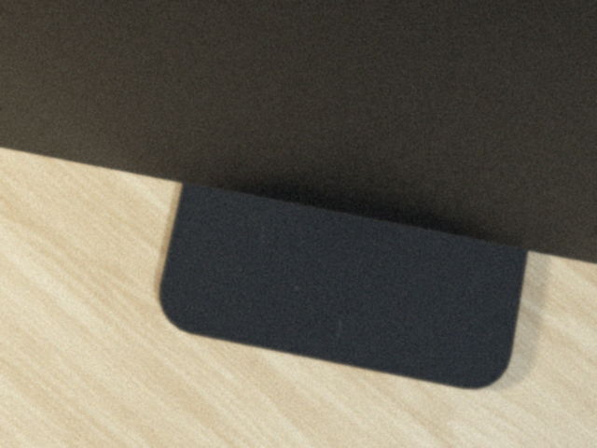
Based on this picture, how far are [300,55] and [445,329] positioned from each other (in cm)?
31.3

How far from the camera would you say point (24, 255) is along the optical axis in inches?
18.12

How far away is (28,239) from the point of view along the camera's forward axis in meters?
0.461

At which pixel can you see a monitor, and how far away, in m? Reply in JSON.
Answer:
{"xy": [335, 140], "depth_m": 0.230}

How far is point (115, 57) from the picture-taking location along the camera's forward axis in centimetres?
18.9

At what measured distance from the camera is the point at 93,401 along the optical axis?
44.9cm

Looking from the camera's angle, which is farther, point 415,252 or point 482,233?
point 415,252

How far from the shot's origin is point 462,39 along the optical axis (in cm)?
13.6

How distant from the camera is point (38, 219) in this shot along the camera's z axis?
0.463 m

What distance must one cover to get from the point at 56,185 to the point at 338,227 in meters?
0.182

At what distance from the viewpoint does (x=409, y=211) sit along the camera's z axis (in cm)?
33.3

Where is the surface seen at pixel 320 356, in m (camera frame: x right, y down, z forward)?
(0.013, 0.080, 0.442)

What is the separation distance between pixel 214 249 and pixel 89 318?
0.090 metres

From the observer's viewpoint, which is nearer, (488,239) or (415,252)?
(488,239)

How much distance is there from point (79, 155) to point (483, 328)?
0.838 feet

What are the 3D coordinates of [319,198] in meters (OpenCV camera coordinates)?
(0.010, -0.012, 0.346)

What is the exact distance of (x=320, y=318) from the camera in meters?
0.445

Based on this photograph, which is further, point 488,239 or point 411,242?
point 411,242
